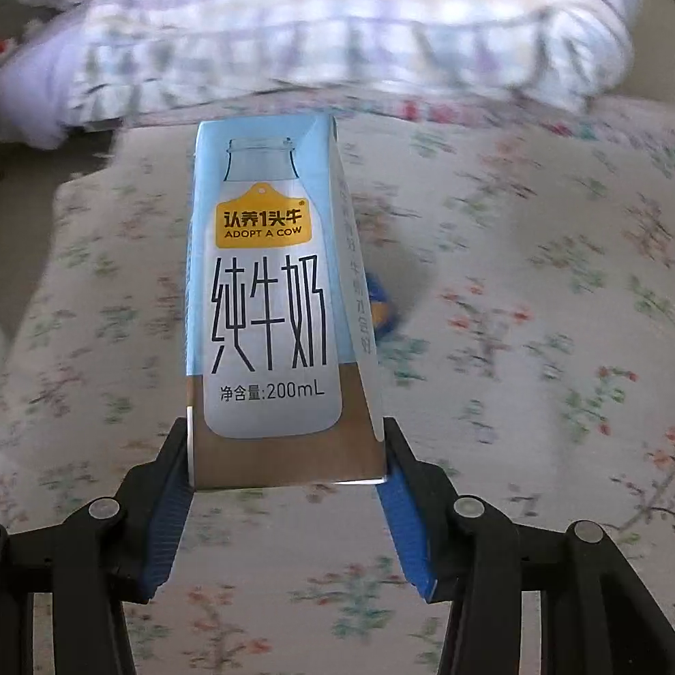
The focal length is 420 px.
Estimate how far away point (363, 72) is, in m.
0.275
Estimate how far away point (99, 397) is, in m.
0.275
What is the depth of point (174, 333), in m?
0.278
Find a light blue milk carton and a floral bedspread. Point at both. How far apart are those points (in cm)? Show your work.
Light blue milk carton: at (282, 406), depth ~ 9.8 cm
Floral bedspread: at (608, 286), depth ~ 19.3 cm
Offset across the image ~ 19.3 cm
Depth offset = 19.3 - 9.8 = 9.5 cm
Straight-line distance = sqrt(offset across the image**2 + depth offset**2) = sqrt(19.3**2 + 9.5**2) = 21.5 cm
